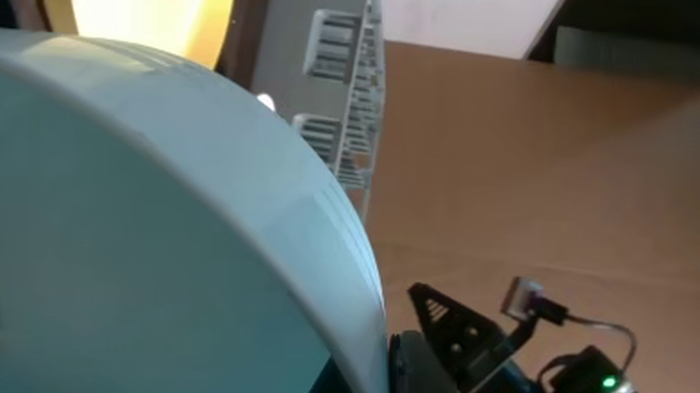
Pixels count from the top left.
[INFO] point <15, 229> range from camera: 12 centimetres
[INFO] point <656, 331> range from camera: 107 centimetres
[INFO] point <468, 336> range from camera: 53 centimetres
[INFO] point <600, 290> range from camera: 109 centimetres
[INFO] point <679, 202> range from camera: 109 centimetres
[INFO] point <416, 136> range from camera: 115 centimetres
